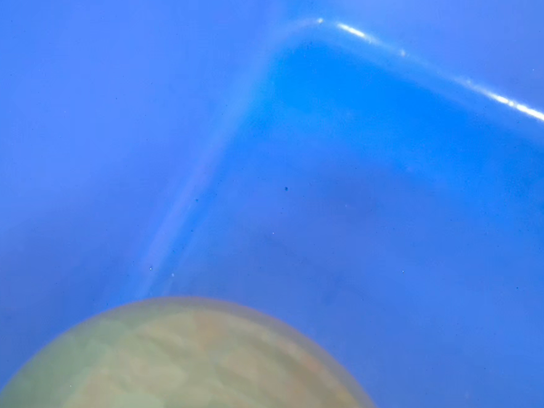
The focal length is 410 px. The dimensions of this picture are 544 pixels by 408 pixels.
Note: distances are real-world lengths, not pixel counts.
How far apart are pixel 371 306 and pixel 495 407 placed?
0.051 metres

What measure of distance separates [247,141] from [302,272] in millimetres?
53

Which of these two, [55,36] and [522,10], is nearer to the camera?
[55,36]

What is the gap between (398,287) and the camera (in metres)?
0.165

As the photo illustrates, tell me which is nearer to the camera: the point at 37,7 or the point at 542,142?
the point at 37,7

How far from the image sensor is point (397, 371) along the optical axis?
0.517 feet

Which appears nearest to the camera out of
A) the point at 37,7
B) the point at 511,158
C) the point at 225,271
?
the point at 37,7

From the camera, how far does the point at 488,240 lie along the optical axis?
0.173 meters

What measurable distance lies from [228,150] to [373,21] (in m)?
0.074

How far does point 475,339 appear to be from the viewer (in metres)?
0.164

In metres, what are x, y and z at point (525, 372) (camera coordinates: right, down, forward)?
(0.086, 0.056, 0.163)

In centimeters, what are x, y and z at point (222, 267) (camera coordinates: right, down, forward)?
(-2.0, 2.3, 15.8)

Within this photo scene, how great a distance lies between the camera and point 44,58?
0.075m

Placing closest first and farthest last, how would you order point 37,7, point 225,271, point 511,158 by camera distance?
point 37,7 < point 225,271 < point 511,158

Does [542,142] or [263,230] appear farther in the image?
[542,142]

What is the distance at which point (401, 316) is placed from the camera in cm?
16.3

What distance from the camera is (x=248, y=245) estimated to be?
0.161m

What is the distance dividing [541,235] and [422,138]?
53 mm

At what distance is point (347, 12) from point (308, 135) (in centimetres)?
4.9

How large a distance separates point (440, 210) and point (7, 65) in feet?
0.506

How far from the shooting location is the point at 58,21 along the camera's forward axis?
0.076 m

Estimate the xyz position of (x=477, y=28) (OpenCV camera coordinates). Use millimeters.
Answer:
(70, -57, 169)

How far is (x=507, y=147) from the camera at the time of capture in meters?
0.183
